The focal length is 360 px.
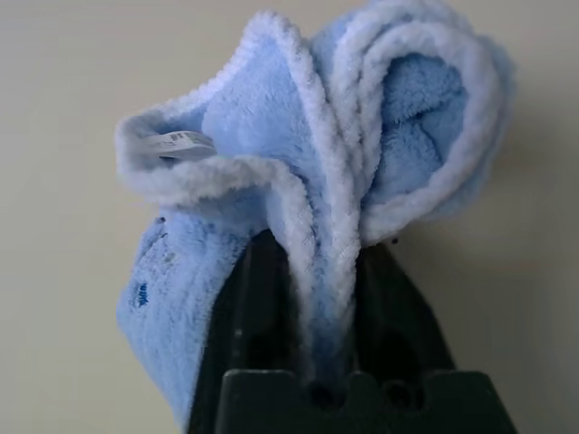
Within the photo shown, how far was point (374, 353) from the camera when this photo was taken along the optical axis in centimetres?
7.8

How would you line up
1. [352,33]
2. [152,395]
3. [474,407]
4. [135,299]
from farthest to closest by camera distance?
[152,395] → [135,299] → [352,33] → [474,407]

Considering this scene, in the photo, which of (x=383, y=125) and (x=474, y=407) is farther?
(x=383, y=125)

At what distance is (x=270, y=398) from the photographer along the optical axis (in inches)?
2.25

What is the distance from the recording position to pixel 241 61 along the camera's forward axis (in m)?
0.111

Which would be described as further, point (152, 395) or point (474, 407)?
point (152, 395)

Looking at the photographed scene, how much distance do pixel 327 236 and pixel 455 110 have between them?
0.048m

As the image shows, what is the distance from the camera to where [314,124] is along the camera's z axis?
3.66 inches

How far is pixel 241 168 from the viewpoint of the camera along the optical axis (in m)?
0.098

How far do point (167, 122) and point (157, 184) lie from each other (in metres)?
0.037

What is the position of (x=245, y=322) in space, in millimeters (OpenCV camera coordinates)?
(-8, 23, 77)

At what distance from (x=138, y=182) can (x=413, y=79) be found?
0.081 meters

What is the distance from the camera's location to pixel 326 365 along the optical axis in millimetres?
93

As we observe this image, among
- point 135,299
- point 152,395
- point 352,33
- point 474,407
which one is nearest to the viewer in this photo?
point 474,407

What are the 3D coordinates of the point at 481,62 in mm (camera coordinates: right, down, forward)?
(49, -38, 88)

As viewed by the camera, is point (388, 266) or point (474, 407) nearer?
point (474, 407)

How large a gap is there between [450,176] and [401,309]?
0.127 feet

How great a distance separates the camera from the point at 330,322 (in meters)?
0.092

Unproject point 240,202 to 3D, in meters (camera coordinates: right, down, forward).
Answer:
(-0.013, -0.004, 0.105)

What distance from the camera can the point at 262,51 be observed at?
104mm

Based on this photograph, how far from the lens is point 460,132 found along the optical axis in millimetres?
93

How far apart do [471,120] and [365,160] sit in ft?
0.093

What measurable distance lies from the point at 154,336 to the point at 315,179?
0.078 meters
